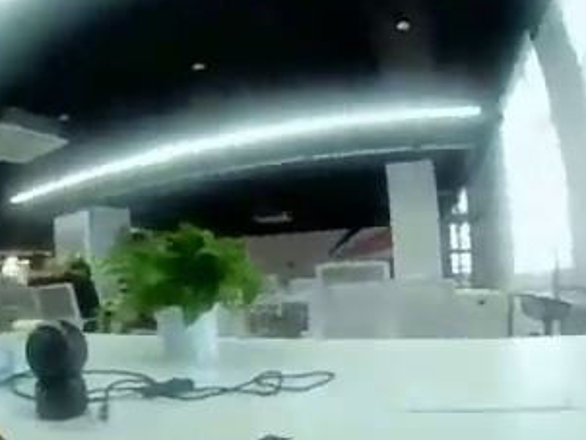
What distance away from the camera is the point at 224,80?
3.320 m

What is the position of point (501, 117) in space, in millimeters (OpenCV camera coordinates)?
(2211, -1175, 3891)

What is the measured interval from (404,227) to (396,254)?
35.8 centimetres

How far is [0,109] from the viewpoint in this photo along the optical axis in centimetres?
289.6

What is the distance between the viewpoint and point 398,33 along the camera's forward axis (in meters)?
2.863

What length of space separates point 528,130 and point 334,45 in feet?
5.779

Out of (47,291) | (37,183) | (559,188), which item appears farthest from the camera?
(37,183)

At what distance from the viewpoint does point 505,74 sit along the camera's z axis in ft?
10.976

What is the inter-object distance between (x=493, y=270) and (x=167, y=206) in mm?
4106

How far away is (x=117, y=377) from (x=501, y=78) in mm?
3970

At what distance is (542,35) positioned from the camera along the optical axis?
7.855 feet

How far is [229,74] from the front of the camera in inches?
128.42

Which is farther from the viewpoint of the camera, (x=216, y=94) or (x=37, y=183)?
(x=37, y=183)

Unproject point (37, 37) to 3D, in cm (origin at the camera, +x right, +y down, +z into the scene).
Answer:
(-166.4, -137.4, 225.6)

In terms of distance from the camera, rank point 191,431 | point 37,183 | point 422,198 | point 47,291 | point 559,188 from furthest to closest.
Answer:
point 422,198
point 37,183
point 47,291
point 559,188
point 191,431

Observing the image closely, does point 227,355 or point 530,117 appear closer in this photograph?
point 227,355

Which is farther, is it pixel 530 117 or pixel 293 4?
pixel 530 117

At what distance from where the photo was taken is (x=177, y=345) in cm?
88.2

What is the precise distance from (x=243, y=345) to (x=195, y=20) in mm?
2338

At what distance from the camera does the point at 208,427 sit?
45.8 centimetres

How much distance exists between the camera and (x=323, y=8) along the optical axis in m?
2.566

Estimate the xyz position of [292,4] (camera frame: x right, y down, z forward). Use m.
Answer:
(0.039, -1.468, 2.513)

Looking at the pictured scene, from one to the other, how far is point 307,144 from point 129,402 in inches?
169.36
